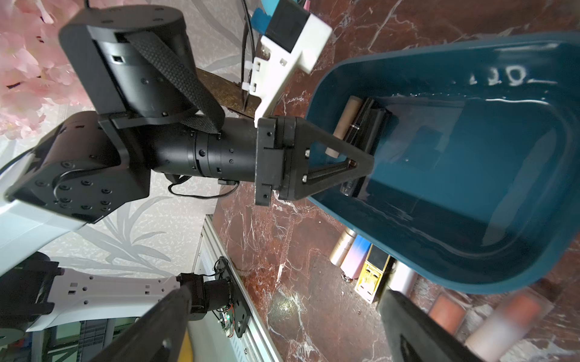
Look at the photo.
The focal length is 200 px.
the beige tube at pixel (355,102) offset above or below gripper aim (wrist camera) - Up: 5.4 cm
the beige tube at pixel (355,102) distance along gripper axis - 23.5 cm
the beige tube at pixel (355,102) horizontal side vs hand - Right
